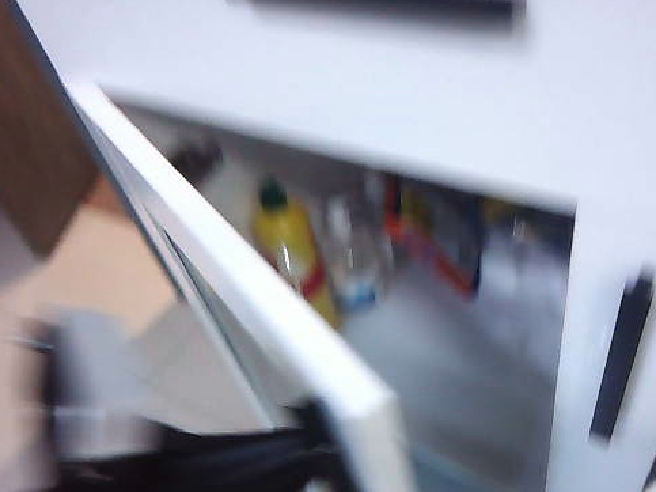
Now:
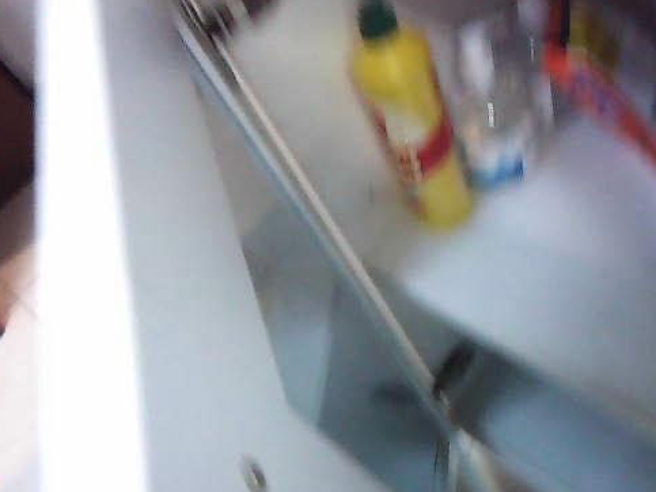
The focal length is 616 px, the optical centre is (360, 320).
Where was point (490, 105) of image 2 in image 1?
[350, 252]
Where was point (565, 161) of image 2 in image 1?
[404, 291]
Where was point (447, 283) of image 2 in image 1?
hidden
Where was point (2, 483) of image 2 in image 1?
out of view
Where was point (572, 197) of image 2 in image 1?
[410, 316]
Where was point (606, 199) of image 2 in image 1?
[433, 317]
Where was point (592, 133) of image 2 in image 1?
[421, 272]
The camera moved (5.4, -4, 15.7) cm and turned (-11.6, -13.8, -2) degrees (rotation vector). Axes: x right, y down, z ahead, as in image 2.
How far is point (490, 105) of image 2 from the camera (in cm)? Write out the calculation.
Match in image 1: (350, 252)
Lens distortion: small
Corrected for the turn = (350, 252) rotated by (11.6, 13.8, 2) degrees = (509, 119)
Shift in x = 509 - 490 = 19 px
Pixels from centre = 509 - 360 = 149 px
Depth = (focal length × move right - pixels from centre × move ahead) / shift = (616 × 5.4 - 149 × 15.7) / 19 = (3326.4 - 2339.3) / 19 = 987.1 / 19 = 52.0 cm
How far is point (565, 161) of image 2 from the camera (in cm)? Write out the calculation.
Match in image 1: (404, 291)
Lens distortion: small
Corrected for the turn = (404, 291) rotated by (11.6, 13.8, 2) degrees = (567, 162)
Shift in x = 567 - 565 = 2 px, too small to triangulate
Depth by eye ≈ 58.7 cm
